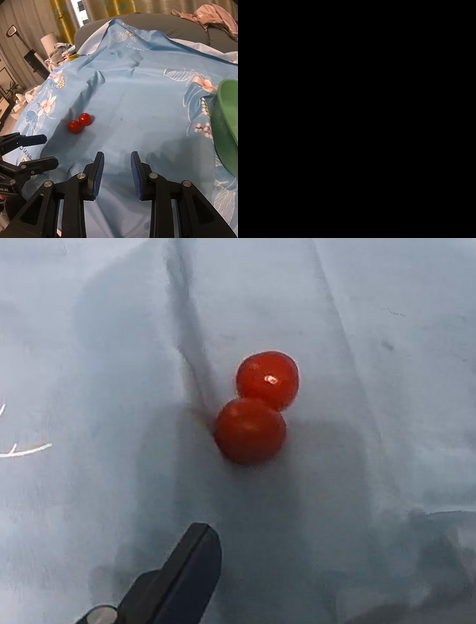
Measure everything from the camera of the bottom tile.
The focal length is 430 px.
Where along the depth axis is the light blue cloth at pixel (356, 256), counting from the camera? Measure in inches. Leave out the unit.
10.3
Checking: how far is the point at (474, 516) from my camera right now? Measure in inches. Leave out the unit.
6.4
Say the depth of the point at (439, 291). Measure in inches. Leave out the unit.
9.8
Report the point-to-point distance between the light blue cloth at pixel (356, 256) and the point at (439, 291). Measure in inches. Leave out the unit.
2.4
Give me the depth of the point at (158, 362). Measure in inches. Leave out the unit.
6.8
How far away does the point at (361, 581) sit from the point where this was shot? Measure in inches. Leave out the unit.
5.9
